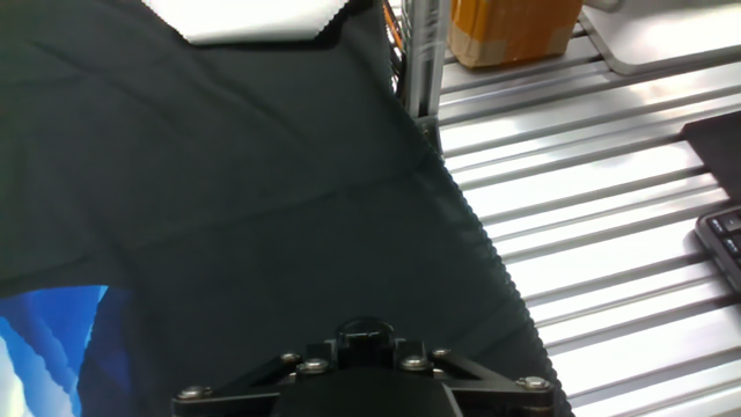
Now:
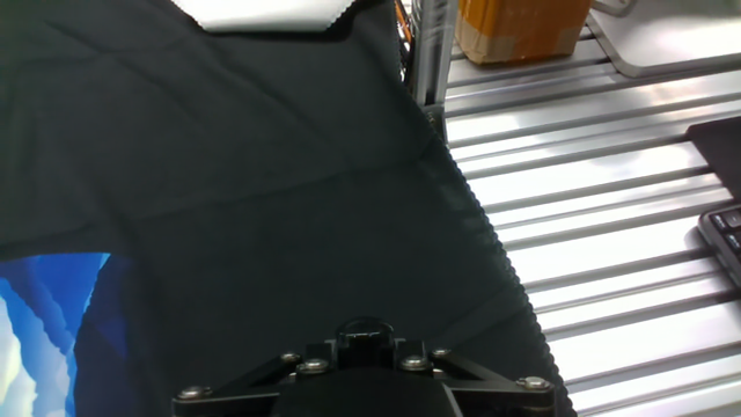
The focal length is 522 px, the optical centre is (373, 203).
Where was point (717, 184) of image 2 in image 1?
[713, 185]
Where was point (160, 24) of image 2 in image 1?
[143, 39]
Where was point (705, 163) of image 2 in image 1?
[701, 163]
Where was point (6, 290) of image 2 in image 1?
[5, 329]
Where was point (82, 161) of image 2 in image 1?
[73, 189]
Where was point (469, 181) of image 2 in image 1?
[465, 192]
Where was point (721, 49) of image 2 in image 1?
[715, 41]
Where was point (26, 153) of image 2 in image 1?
[15, 183]
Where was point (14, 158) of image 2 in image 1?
[3, 188]
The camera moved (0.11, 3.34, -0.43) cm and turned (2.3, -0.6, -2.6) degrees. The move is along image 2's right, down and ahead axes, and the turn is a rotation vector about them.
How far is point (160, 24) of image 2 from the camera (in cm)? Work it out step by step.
Match in image 1: (143, 39)
Lens distortion: small
Without the rotation = (143, 39) rotated by (-2.3, 0.6, 2.6) degrees = (159, 52)
Parallax in y = 52 − 24 = 28 px
Pixels from centre = 52 − 203 = -151 px
Depth = (focal length × move down − pixels from centre × move ahead) ÷ parallax = (522 × 3.34 − (-151) × (-0.43)) ÷ 28 = (1743.48 − 64.93) ÷ 28 = 1678.55 ÷ 28 = 59.9 cm
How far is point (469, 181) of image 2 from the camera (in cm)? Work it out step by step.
Match in image 1: (465, 192)
Lens distortion: small
Without the rotation = (465, 192) rotated by (-2.3, 0.6, 2.6) degrees = (471, 217)
Parallax in y = 217 − 181 = 36 px
Pixels from centre = 217 − 203 = 14 px
Depth = (focal length × move down − pixels from centre × move ahead) ÷ parallax = (522 × 3.34 − 14 × (-0.43)) ÷ 36 = (1743.48 − (-6.02)) ÷ 36 = 1749.5 ÷ 36 = 48.6 cm
